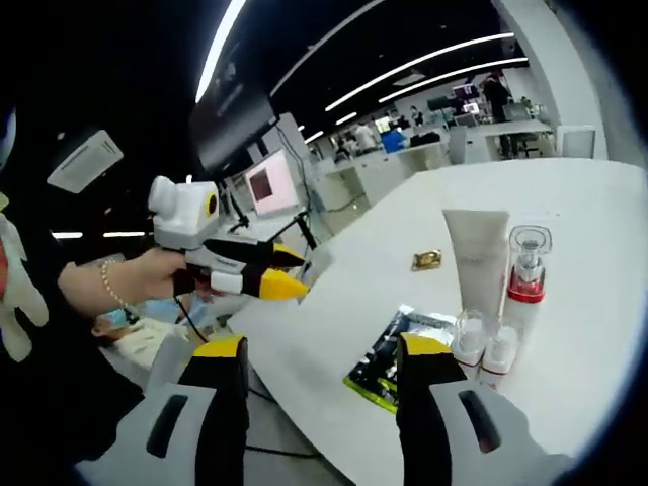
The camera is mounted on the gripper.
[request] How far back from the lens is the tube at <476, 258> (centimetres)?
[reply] Somewhere near 14.6 centimetres.
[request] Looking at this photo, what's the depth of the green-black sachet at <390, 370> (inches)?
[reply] That's 9.4 inches.
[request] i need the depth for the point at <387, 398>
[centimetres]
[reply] It's 20.2 centimetres away.
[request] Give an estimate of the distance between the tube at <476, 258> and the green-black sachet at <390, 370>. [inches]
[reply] 7.2 inches or so.
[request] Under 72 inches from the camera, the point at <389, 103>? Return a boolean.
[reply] false
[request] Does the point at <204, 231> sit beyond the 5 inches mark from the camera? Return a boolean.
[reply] true
